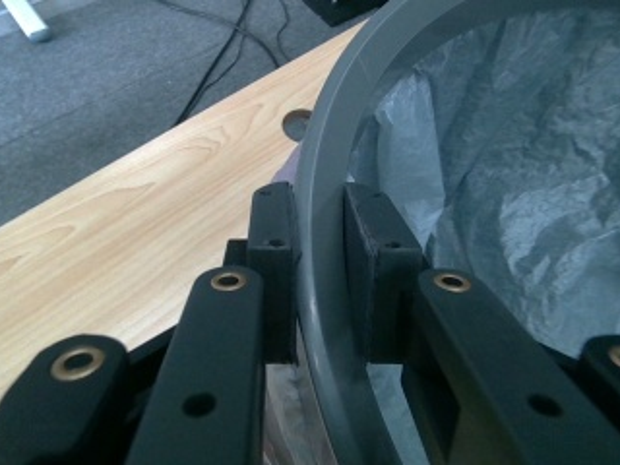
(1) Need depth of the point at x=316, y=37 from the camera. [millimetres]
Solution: 1446
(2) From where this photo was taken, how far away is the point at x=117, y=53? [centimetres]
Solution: 129.9
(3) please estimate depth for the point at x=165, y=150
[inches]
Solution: 17.1
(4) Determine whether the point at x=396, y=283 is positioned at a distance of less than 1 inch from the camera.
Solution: no
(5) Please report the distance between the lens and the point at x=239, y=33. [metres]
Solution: 1.408
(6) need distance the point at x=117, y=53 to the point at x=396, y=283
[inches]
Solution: 58.6
